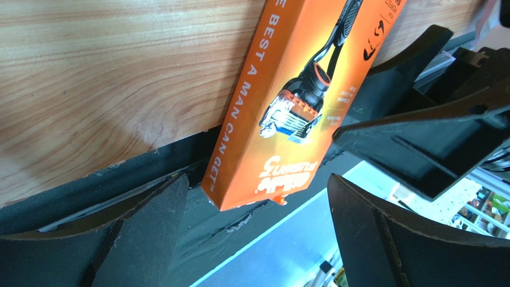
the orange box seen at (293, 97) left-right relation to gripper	Right.
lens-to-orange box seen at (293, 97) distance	15 centimeters.
